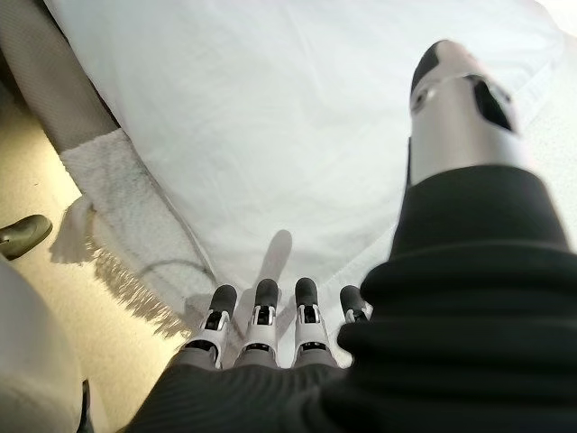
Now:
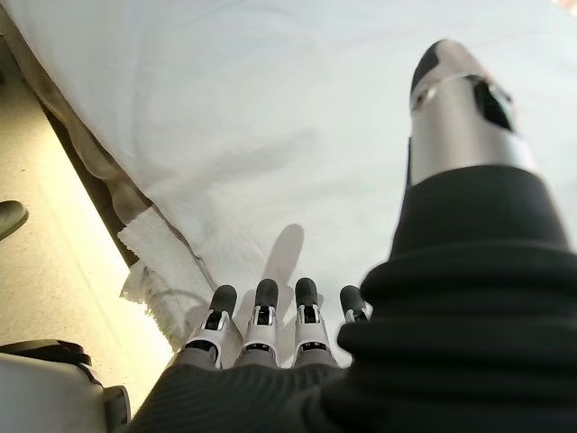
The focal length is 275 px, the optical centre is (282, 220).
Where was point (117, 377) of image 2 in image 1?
[152, 341]
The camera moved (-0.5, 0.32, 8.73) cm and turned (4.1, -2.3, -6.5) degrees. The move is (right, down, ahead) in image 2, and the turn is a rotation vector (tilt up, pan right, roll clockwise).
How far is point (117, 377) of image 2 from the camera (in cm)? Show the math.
Match in image 1: (152, 341)
Lens distortion: small
With the camera's turn undone = (152, 341) rotated by (-4.1, 2.3, 6.5) degrees = (147, 347)
Parallax in x = 147 - 117 = 30 px
Pixels from centre = 147 - 282 = -135 px
Depth = (focal length * move right - pixels from centre * move ahead) / parallax = (275 * (-0.5) - (-135) * 8.73) / 30 = (-137.5 - (-1178.55)) / 30 = 1041.05 / 30 = 34.7 cm
